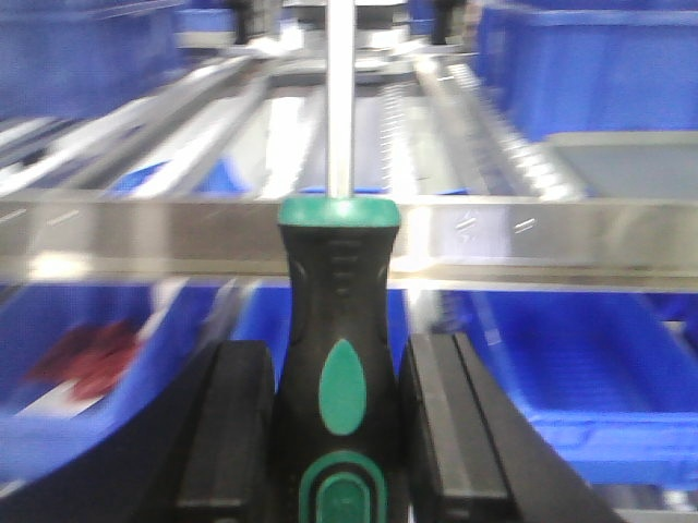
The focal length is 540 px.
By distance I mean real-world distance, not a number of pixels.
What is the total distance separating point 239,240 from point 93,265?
6.48 inches

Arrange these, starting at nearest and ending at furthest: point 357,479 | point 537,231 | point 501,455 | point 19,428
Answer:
point 501,455 → point 357,479 → point 537,231 → point 19,428

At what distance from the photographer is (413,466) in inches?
3.54

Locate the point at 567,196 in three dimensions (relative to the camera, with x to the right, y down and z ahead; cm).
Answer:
(23.4, -4.3, 54.9)

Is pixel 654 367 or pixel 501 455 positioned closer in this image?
pixel 501 455

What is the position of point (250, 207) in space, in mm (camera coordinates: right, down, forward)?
(-84, -30, 520)

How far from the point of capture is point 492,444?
0.078 m

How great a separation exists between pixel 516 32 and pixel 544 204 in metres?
0.373

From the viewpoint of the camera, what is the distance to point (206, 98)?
108.3 centimetres

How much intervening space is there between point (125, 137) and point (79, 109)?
24.3 centimetres

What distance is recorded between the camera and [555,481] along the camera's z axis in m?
0.071

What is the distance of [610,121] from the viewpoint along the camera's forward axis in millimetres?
722

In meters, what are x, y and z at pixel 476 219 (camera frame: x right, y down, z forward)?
(0.133, -0.019, 0.515)

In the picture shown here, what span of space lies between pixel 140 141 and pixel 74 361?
1.421ft

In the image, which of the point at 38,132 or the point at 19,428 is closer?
the point at 19,428

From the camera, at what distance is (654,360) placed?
90.7 cm

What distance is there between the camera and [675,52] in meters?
0.673

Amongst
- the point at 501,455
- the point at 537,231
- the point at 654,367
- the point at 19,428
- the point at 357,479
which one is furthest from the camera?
the point at 654,367

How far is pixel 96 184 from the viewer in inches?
27.05

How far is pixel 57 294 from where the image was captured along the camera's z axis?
0.949 m

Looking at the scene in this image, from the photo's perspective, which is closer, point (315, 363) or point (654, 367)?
point (315, 363)

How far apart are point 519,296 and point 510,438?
36.10 inches

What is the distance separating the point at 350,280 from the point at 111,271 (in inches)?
20.72
